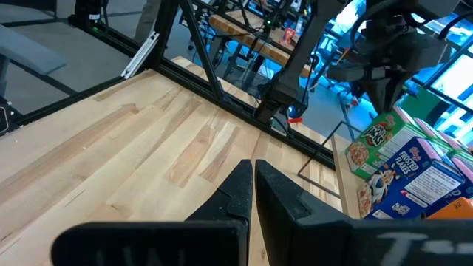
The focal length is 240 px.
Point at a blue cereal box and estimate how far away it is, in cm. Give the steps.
Location: (417, 176)
Edge pixels: (386, 163), (423, 211)
Size in the image = sqrt((423 - 386)^2 + (211 - 163)^2) = 61 px
Actual size ≈ 7.8 cm
Depth = focal length * actual size / size in the image = 240 * 7.8 / 61 = 30.7 cm
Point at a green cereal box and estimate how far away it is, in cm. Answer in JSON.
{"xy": [393, 128], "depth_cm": 38.2}
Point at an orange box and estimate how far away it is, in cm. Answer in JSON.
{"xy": [459, 210], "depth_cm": 22.6}
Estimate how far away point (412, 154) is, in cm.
31.7
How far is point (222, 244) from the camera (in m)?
0.034
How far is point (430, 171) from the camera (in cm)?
28.0
